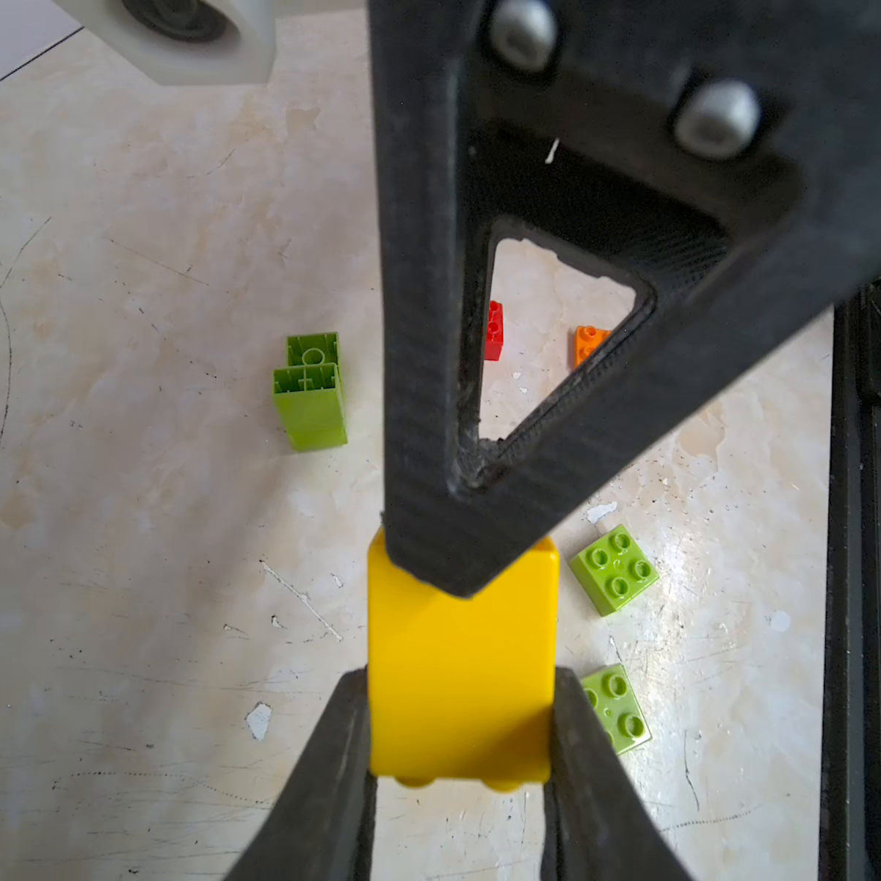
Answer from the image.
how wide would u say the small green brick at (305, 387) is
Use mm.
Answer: 33 mm
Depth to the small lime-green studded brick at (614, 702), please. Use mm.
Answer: 228 mm
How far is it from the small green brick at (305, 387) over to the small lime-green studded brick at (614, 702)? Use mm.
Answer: 203 mm
